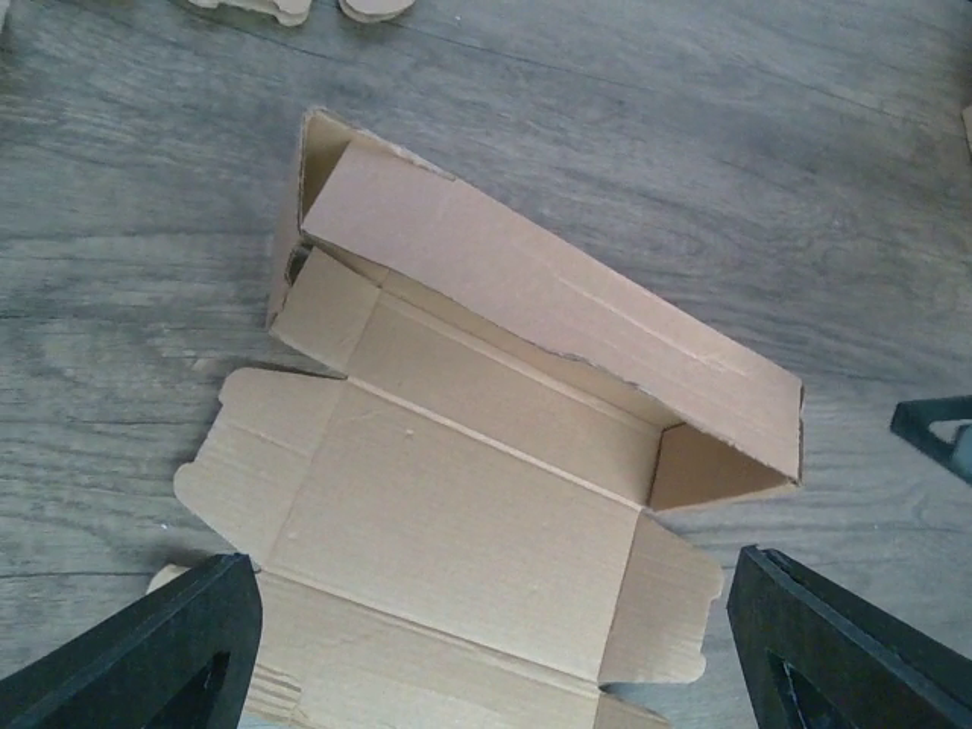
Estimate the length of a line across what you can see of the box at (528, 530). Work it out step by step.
Actual size ≈ 27.5 cm
Edge pixels: (228, 380), (706, 619)
Size in pixels = √((706 − 228)² + (619 − 380)²) = 534 px
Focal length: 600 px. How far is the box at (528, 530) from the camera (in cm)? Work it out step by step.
Distance = focal length × actual size / size in pixels = 600 × 27.5 / 534 = 30.9 cm
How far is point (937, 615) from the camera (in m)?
0.395
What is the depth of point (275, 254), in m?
0.270
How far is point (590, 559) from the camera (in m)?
0.307
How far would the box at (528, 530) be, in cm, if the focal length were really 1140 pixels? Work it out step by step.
Distance = focal length × actual size / size in pixels = 1140 × 27.5 / 534 = 58.7 cm
